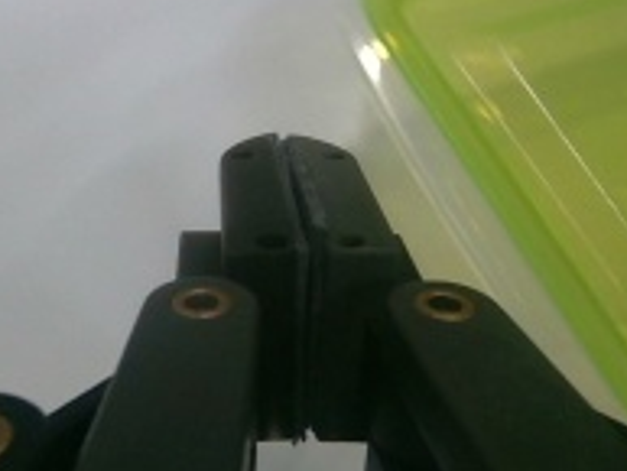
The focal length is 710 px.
- What distance separates the spot at pixel x=303, y=131 from the camera, in centimeters? Round it.
- Depth: 18 cm.
- Estimate the true distance between the spot at pixel x=482, y=271 and the spot at pixel x=303, y=131. I need it in centimeters. Round it.
- About 5 cm, straight-line.
- Next: the spot at pixel x=89, y=180 or the spot at pixel x=268, y=17, which is closer to the camera?
- The spot at pixel x=89, y=180.
